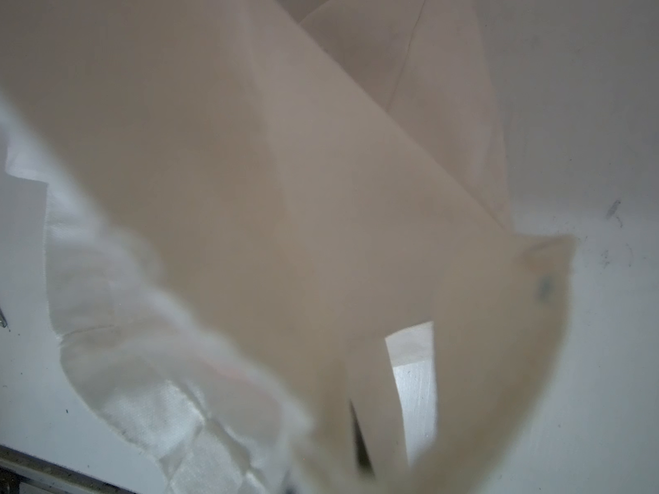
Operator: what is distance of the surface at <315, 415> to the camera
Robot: about 7.8cm
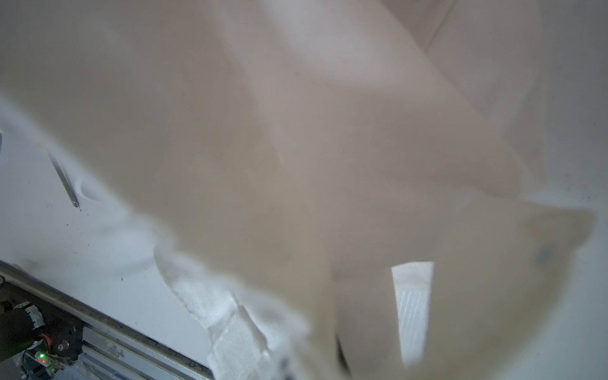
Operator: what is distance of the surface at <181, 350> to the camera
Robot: about 29.1cm
